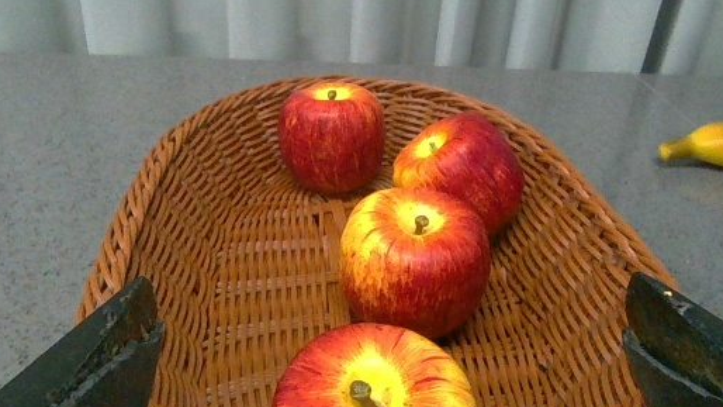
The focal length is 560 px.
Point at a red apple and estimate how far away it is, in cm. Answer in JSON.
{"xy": [332, 120], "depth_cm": 34.0}
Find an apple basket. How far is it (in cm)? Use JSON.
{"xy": [235, 247], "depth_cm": 33.4}
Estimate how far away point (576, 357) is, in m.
0.248
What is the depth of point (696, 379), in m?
0.080
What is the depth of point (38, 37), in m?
0.680
